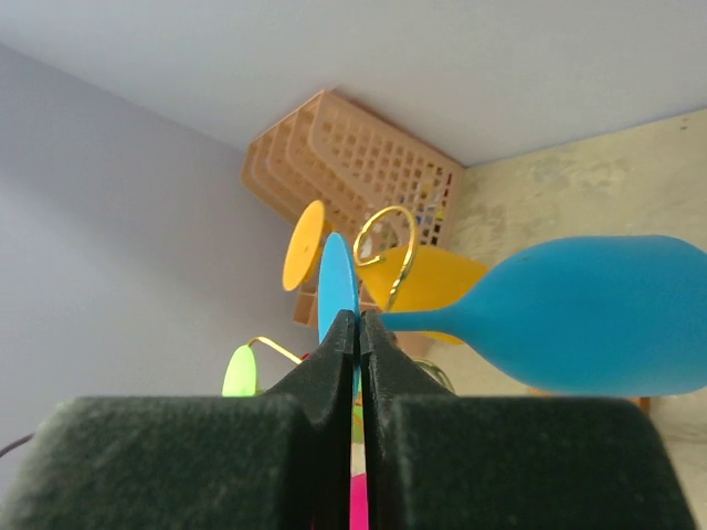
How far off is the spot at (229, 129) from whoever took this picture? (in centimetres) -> approximately 81.6 cm
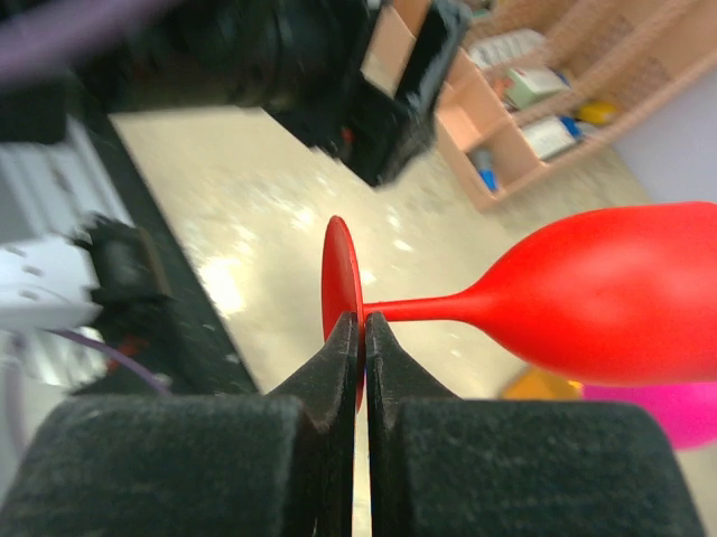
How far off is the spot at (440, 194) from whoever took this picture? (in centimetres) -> approximately 63.3 cm
